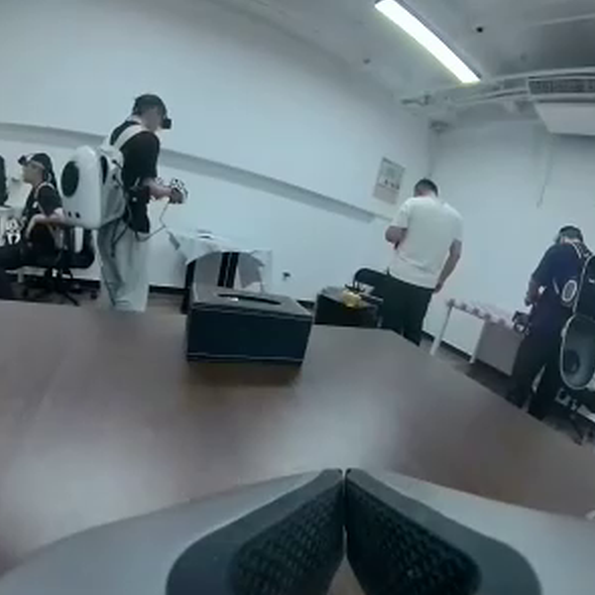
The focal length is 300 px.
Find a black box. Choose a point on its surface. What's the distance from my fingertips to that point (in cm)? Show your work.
Where the fingertips would meet: pixel (356, 461), depth ≈ 11.0 cm
Black box: pixel (228, 323), depth ≈ 47.6 cm
Ahead = object depth - fingertip depth = 47.6 - 11.0 = 36.6 cm
Right of the fingertips ≈ -17.9 cm
Down from the fingertips ≈ -5.0 cm
Distance = √(ahead² + right² + down²) = √(36.6² + (-17.9)² + (-5.0)²) = 41.0 cm
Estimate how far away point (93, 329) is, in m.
0.46
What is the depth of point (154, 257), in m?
2.31
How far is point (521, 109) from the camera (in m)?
2.38
